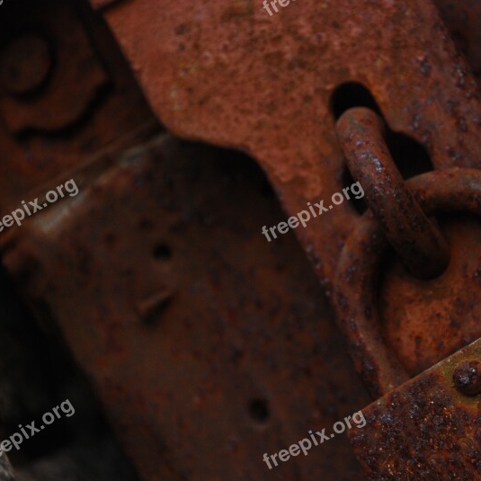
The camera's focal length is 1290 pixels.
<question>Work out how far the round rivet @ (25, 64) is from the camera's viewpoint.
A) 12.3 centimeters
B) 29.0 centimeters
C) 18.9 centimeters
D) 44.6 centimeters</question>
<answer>B</answer>
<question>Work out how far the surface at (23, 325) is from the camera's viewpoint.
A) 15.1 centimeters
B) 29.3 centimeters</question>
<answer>B</answer>
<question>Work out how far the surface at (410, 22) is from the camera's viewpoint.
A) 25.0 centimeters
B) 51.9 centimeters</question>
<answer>A</answer>
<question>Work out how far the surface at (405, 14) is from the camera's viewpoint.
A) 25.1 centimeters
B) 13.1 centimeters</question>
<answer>A</answer>
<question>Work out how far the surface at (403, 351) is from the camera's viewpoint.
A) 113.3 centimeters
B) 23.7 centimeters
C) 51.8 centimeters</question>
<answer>B</answer>
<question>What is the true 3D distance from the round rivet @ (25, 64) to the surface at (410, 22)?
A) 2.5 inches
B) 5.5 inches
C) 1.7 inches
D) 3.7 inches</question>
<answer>D</answer>
